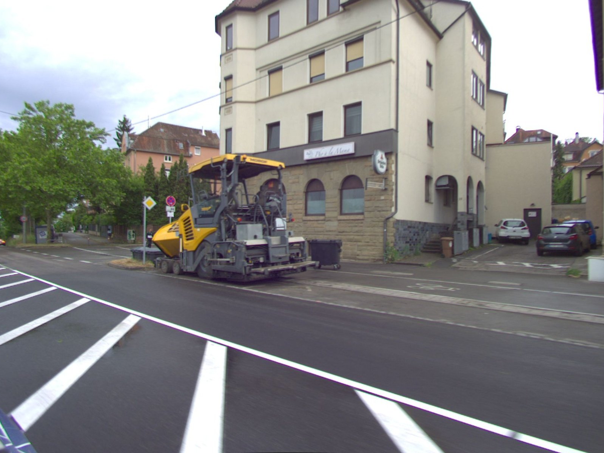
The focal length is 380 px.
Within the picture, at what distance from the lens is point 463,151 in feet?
68.4

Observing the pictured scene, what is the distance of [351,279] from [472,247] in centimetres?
1157

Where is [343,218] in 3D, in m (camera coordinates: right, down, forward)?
(2.06, -0.40, 18.82)

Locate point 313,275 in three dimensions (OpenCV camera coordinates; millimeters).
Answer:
(415, 1674, 13161)

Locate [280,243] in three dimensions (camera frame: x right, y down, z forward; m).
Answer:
(-0.68, 0.52, 11.87)

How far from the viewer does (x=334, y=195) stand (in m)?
19.2

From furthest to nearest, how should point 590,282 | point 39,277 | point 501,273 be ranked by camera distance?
1. point 501,273
2. point 39,277
3. point 590,282

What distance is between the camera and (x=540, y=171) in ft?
88.6

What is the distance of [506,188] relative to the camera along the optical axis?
1099 inches

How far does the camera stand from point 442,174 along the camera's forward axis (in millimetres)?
21569

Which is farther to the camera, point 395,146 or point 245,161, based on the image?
point 395,146

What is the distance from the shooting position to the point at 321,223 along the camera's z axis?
19725mm

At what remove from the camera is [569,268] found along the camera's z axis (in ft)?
45.8

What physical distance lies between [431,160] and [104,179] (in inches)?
1145

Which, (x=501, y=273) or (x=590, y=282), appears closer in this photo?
(x=590, y=282)

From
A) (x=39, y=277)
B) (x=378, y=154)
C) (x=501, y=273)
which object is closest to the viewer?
(x=39, y=277)

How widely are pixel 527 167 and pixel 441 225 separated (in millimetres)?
10207

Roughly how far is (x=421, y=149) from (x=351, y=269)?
887 centimetres

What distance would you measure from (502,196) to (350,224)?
15.6 metres

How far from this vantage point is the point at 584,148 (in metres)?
78.2

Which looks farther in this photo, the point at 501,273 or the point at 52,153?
the point at 52,153

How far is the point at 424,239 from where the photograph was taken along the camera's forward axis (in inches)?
799

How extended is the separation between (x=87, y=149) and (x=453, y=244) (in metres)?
30.8
